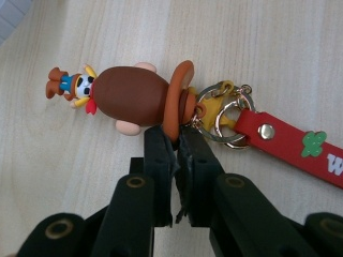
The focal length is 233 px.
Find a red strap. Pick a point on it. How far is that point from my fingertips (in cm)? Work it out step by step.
Where the fingertips would meet: at (173, 141), depth ≈ 11.2 cm
Red strap: at (315, 155), depth ≈ 10.0 cm
Forward = object depth − fingertip depth = 10.0 − 11.2 = -1.2 cm
Right of the fingertips ≈ 6.1 cm
Down from the fingertips ≈ 0.5 cm
Straight-line distance = √(forward² + right² + down²) = √((-1.2)² + 6.1² + 0.5²) = 6.2 cm
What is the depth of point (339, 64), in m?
0.11
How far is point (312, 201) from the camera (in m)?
0.11
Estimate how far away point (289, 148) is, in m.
0.10
